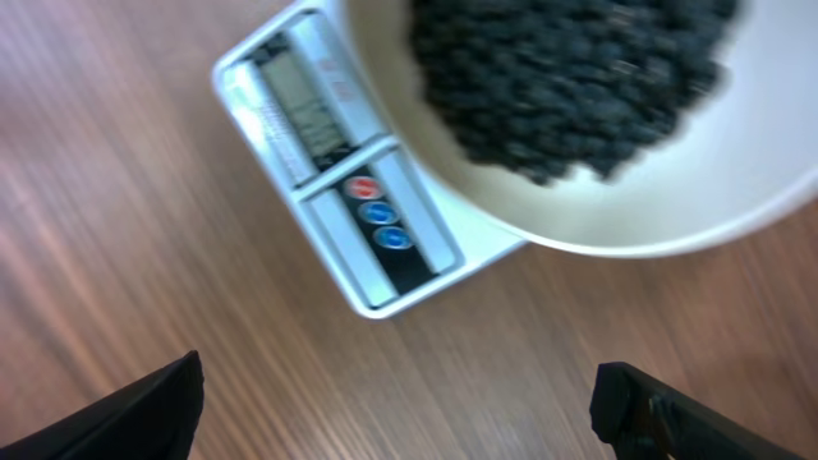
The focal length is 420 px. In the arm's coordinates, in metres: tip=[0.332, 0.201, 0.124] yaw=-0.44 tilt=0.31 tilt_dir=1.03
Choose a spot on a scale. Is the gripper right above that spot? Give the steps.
Scale: at (401, 238)
Where the gripper would land: (398, 270)
Offset right in the image ≈ 0.002 m
Offset up in the image ≈ 0.016 m
Image right, in the arm's axes = (cos(yaw), sin(yaw)) = (cos(-0.44), sin(-0.44)) = (0.905, -0.426)
Image up, in the arm's axes = (-sin(yaw), cos(yaw)) = (0.426, 0.905)
Move = offset right * image right + offset up * image up = 0.002 * (0.905, -0.426) + 0.016 * (0.426, 0.905) = (0.009, 0.014) m
Target = tip + move = (0.332, 0.201) + (0.009, 0.014) = (0.341, 0.215) m
Distance to move = sqrt(0.009^2 + 0.014^2) = 0.017 m
Lined up (within 0.02 m)? 0.017 < 0.02, so yes
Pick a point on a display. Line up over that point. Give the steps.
Display: at (311, 119)
Where the gripper would land: (398, 270)
Offset right in the image ≈ -0.042 m
Offset up in the image ≈ 0.074 m
Image right, in the arm's axes = (cos(yaw), sin(yaw)) = (cos(-0.44), sin(-0.44)) = (0.905, -0.426)
Image up, in the arm's axes = (-sin(yaw), cos(yaw)) = (0.426, 0.905)
Move = offset right * image right + offset up * image up = -0.042 * (0.905, -0.426) + 0.074 * (0.426, 0.905) = (-0.006, 0.085) m
Target = tip + move = (0.332, 0.201) + (-0.006, 0.085) = (0.326, 0.286) m
Distance to move = sqrt((-0.006)^2 + 0.085^2) = 0.085 m
Lined up before the move (within 0.02 m)? 0.085 >= 0.02, so no
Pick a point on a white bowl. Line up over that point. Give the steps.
White bowl: at (725, 178)
Where the gripper would land: (398, 270)
Offset right in the image ≈ 0.109 m
Offset up in the image ≈ 0.047 m
Image right, in the arm's axes = (cos(yaw), sin(yaw)) = (cos(-0.44), sin(-0.44)) = (0.905, -0.426)
Image up, in the arm's axes = (-sin(yaw), cos(yaw)) = (0.426, 0.905)
Move = offset right * image right + offset up * image up = 0.109 * (0.905, -0.426) + 0.047 * (0.426, 0.905) = (0.119, -0.004) m
Target = tip + move = (0.332, 0.201) + (0.119, -0.004) = (0.451, 0.197) m
Distance to move = sqrt(0.119^2 + (-0.004)^2) = 0.119 m
Lined up before the move (within 0.02 m)? 0.119 >= 0.02, so no
